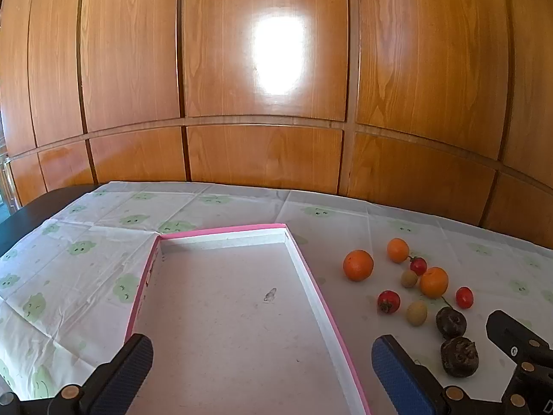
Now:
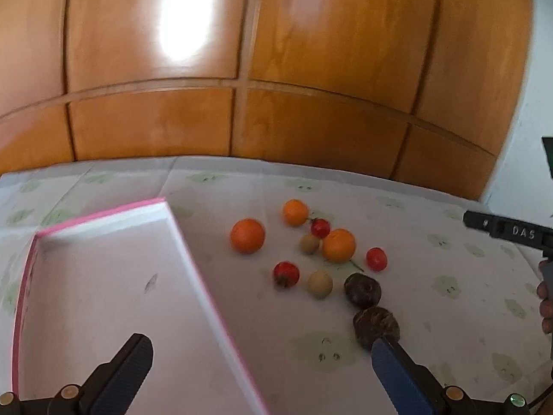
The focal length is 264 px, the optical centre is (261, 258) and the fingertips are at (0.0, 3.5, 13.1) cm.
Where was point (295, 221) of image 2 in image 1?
[398, 257]
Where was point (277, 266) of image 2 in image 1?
[382, 294]
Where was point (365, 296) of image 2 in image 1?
[453, 327]
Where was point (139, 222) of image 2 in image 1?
[259, 242]
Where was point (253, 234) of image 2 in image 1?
[364, 264]
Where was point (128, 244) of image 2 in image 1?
[248, 260]
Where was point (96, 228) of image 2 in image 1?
[217, 241]
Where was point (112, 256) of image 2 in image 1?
[233, 267]
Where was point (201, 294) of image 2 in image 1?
[318, 310]
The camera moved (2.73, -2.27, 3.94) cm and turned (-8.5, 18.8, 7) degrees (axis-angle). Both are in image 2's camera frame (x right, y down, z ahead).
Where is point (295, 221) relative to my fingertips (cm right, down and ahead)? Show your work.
Same point in image 1: (398, 257)
Lens distortion: significant, but it mostly cancels in the depth
Corrected for the turn = (398, 257) rotated by (8.5, -18.8, -7) degrees = (299, 209)
Disparity in y = 209 − 221 = -12 px
Pixels from centre = 209 − 258 = -49 px
Depth = (focal length × move down − pixels from centre × move ahead) / disparity = (264 × (-2.27) − (-49) × 3.94) / (-12) = (-599.28 − (-193.06)) / (-12) = -406.22 / (-12) = 33.9 cm
Right of the camera ≈ 4.5 cm
Down from the camera ≈ -4.8 cm
From the fingertips = (right, down, depth) − fingertips = (4.5, -4.8, 33.9) − (0.0, 3.5, 13.1) = (4.5, -8.3, 20.8) cm
Would closing now pinch that exact spot? no
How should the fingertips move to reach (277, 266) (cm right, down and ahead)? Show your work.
Same point in image 1: (382, 294)
Lens distortion: too large to triangulate
Estimated depth ≈ 27.1 cm
Right of the camera = (x − centre x) × depth / focal length = (277 − 261) × 27.1 / 264 = 1.6 cm
Down from the camera = (y − centre y) × depth / focal length = (266 − 258) × 27.1 / 264 = 0.8 cm
From the fingertips = (right, down, depth) − fingertips = (1.6, 0.8, 27.1) − (0.0, 3.5, 13.1) = (1.6, -2.7, 14.0) cm
Would closing now pinch that exact spot? no
